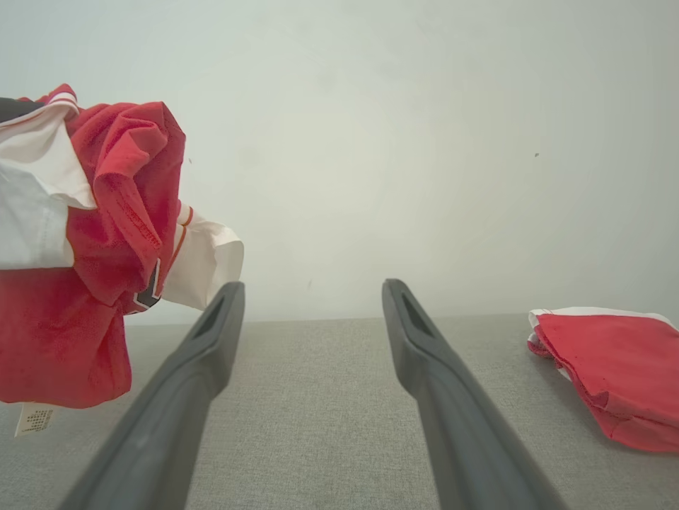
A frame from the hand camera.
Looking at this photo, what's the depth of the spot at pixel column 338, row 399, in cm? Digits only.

32.3

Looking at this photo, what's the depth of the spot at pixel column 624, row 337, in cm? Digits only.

32.6

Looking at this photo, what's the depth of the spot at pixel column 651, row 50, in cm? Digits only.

51.6

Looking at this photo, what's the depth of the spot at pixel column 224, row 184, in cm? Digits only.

62.7

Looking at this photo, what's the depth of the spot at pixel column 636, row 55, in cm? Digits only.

52.0

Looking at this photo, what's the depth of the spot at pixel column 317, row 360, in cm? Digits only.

39.0

